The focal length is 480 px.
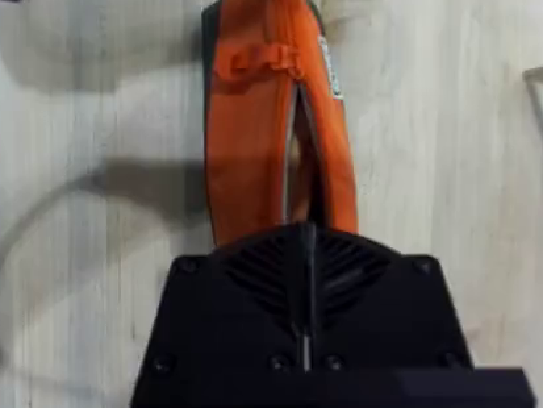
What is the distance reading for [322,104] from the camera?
23.2 centimetres

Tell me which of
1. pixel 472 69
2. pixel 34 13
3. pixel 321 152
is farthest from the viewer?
pixel 472 69

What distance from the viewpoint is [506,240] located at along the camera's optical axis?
366 mm

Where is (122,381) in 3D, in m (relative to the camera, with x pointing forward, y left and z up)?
(0.329, 0.098, -0.117)

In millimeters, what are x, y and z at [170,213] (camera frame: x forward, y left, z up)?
(322, 66, -6)

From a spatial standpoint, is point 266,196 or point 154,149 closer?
point 266,196

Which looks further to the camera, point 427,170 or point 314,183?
point 427,170

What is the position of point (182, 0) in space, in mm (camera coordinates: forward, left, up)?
(309, 57, 130)

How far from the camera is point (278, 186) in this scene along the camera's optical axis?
23.2 centimetres

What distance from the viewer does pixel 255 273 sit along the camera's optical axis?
6.72 inches

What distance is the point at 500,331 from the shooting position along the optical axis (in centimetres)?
37.3

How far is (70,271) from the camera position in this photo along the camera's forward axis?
1.038 ft

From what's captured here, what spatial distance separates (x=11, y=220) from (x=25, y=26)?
4.64 inches

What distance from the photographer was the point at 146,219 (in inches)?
12.61

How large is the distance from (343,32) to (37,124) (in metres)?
0.207

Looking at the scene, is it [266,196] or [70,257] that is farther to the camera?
[70,257]

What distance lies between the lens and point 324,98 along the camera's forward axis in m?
0.232

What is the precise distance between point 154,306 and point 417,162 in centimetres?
21.0

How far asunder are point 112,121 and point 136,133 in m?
0.016

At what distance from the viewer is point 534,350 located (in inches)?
14.96

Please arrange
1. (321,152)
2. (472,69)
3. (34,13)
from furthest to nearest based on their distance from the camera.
1. (472,69)
2. (34,13)
3. (321,152)

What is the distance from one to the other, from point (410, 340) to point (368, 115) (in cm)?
22.9

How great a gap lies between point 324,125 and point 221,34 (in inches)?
3.72
